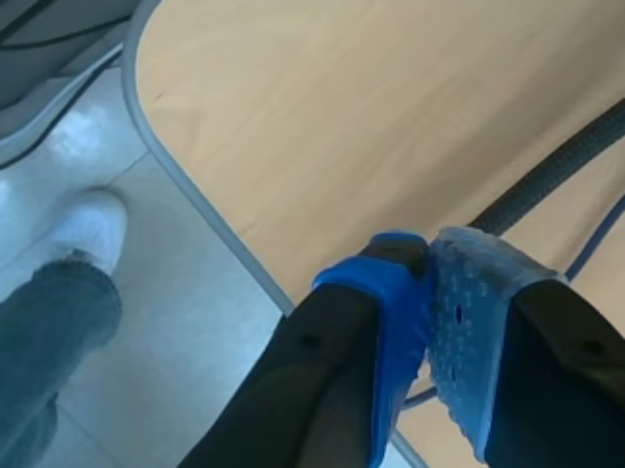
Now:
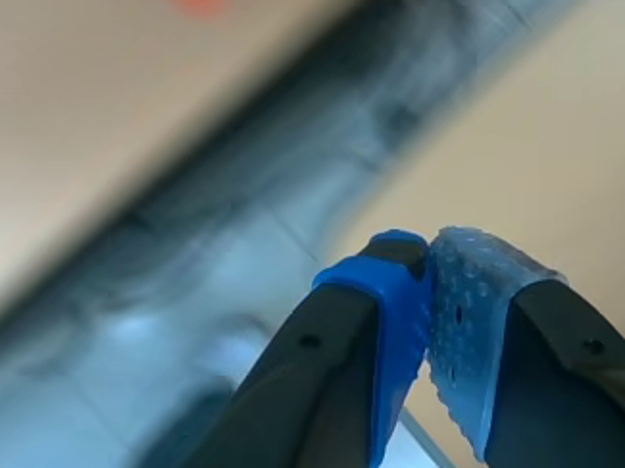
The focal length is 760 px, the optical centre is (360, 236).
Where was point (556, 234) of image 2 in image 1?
[391, 26]
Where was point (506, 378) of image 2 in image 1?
on the gripper
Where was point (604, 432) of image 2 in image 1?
on the gripper
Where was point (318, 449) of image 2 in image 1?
on the gripper
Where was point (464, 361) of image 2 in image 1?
on the gripper
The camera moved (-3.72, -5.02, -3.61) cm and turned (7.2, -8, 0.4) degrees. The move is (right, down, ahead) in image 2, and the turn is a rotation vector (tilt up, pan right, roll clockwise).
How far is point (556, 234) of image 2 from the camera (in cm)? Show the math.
In image 1: (391, 26)
Lens distortion: small
Corrected for the turn = (391, 26) rotated by (-7.2, 8, -0.4) degrees = (495, 123)
Parallax in y = 123 - 234 = -111 px
Pixels from centre = 123 - 236 = -113 px
Depth = (focal length * move down - pixels from centre * move ahead) / parallax = (760 * (-5.02) - (-113) * (-3.61)) / (-111) = (-3815.2 - 407.93) / (-111) = -4223.13 / (-111) = 38.0 cm
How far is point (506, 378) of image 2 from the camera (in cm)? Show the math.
In image 1: it moves with the camera, so can't triangulate
Depth by eye: about 10.5 cm
